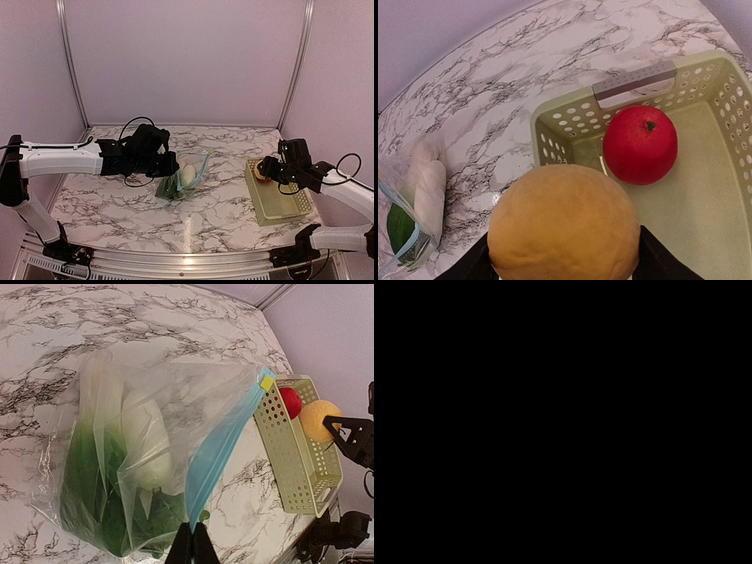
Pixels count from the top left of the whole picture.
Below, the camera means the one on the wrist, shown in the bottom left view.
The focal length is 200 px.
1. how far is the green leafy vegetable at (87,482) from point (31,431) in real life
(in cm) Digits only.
10
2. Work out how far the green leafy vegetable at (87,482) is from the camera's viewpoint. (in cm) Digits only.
21
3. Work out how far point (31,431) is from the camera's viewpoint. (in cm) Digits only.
19
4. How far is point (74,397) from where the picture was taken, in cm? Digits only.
24
